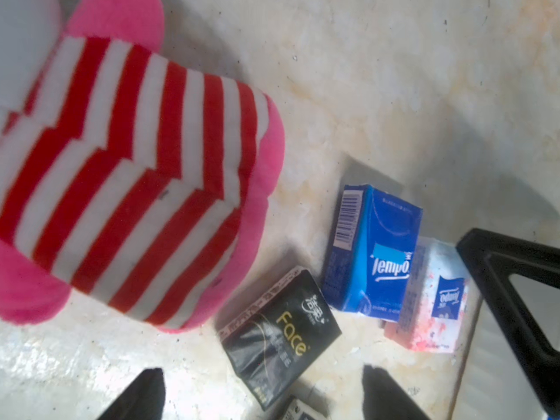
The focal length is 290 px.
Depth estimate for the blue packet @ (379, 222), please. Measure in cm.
In this image, the depth of the blue packet @ (379, 222) is roughly 17.7 cm.

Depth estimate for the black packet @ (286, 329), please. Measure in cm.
In this image, the depth of the black packet @ (286, 329) is roughly 16.2 cm.

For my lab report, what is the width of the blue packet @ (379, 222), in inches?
The width across the blue packet @ (379, 222) works out to 2.1 in.

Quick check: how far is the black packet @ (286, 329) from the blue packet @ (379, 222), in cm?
A string stretched from the black packet @ (286, 329) to the blue packet @ (379, 222) would measure 8.1 cm.

